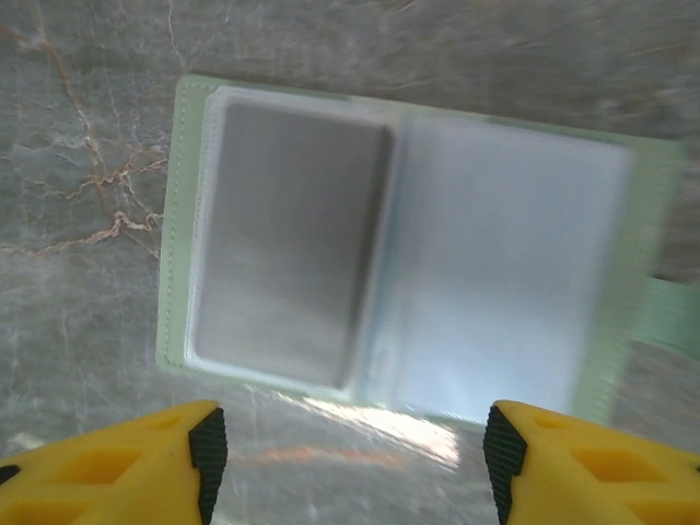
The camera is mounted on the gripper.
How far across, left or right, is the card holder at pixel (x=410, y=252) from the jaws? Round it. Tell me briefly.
2 cm right or so.
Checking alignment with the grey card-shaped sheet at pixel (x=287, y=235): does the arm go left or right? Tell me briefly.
Left, judging by the image.
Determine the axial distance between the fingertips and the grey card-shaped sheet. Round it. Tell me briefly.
Around 7 cm to go.
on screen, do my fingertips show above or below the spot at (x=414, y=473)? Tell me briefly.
The fingertips appear above the spot at (x=414, y=473) in the image.
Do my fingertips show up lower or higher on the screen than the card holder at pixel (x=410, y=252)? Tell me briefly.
In the picture, the fingertips appear lower than the card holder at pixel (x=410, y=252).
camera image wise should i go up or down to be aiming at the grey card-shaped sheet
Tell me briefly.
Up from the camera's view.
